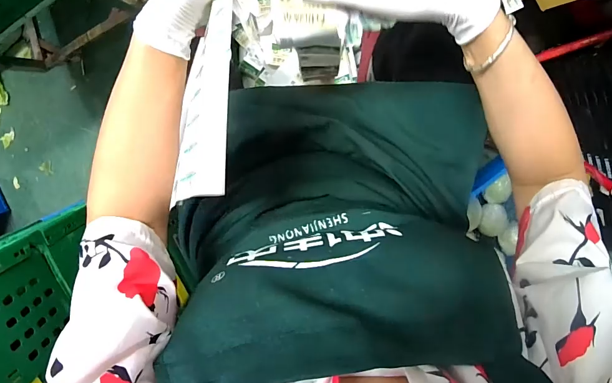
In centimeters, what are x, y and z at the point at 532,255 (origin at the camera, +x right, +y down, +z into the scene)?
(18.9, 6.1, 28.0)

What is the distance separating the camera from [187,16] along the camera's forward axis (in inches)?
10.94

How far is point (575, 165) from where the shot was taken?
0.299m

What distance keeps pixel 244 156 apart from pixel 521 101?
13.72 inches

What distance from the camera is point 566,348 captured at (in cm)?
19.0

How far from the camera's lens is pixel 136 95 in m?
0.295

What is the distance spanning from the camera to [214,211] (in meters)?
0.524

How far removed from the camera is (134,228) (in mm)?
321

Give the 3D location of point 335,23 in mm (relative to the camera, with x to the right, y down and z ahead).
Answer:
(27, -139, 299)

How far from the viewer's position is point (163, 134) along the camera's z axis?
32.0 centimetres

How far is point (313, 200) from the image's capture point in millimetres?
427

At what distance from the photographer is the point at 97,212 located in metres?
0.323

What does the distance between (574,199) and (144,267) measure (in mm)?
371

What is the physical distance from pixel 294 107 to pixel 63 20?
3.489 feet

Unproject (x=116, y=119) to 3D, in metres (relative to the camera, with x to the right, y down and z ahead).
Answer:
(-0.165, -0.059, 0.302)
